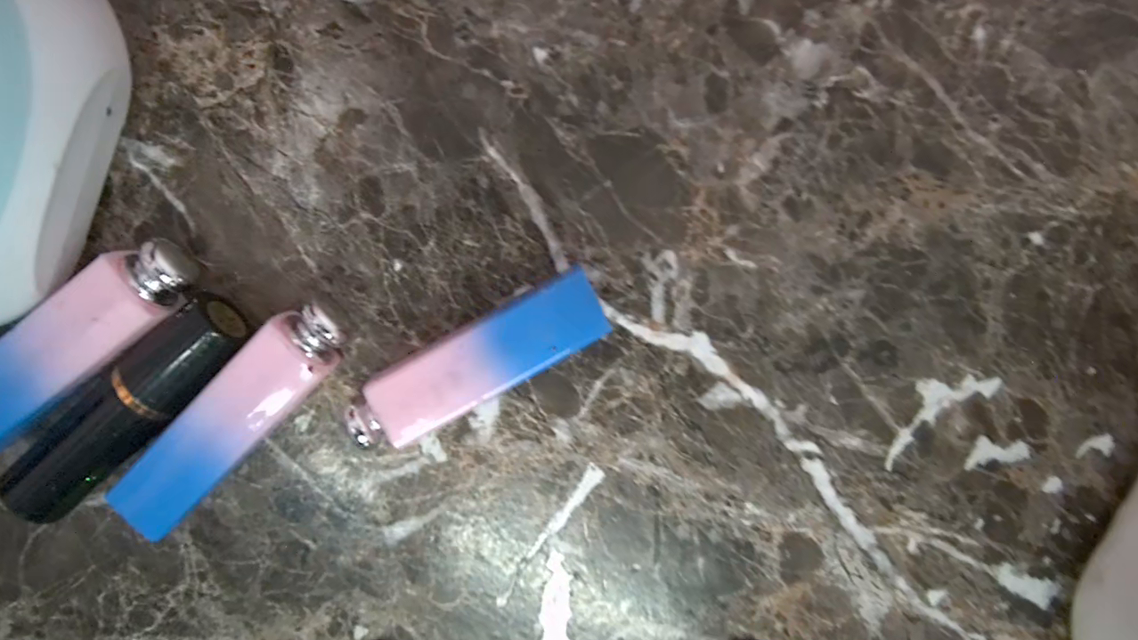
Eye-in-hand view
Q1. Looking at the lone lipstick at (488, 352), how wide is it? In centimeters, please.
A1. 2.0 cm

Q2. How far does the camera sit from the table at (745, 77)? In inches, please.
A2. 6.8 in

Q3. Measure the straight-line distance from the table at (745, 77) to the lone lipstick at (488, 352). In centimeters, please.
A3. 10.5 cm

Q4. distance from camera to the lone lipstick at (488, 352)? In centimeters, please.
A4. 16.5 cm

